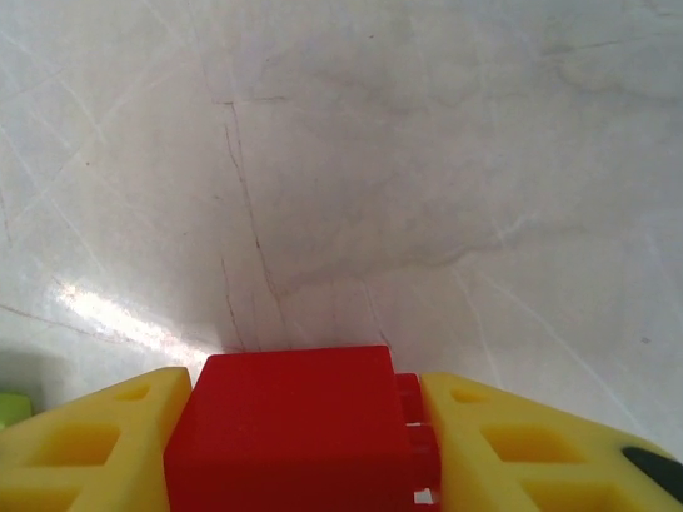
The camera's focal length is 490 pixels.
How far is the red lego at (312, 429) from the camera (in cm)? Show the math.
Real size ≈ 3.8 cm
Edge pixels: (175, 429), (429, 429)
Apparent size = 429 - 175 = 254 px
Depth = focal length · real size / apparent size = 490 · 3.8 / 254 = 7.3 cm
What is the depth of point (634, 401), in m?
0.107
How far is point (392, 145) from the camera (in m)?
0.097
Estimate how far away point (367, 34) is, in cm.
9.3
